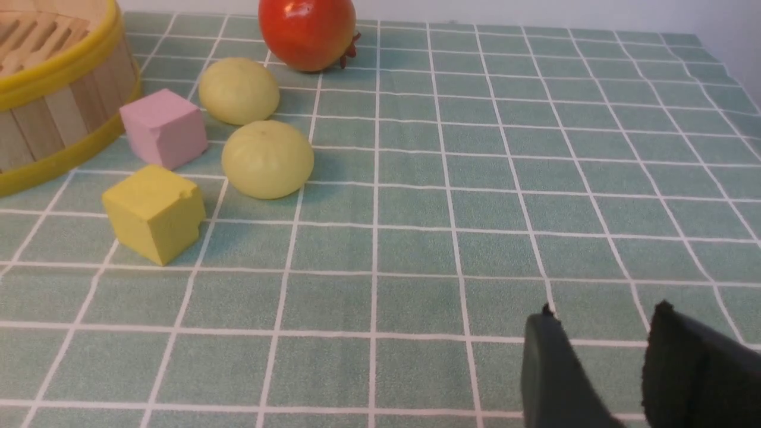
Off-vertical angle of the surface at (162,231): 1 deg
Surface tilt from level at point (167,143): 89 deg
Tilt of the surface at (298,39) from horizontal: 79 deg
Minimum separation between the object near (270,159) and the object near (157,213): 2.9 centimeters
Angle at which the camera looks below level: 42 deg
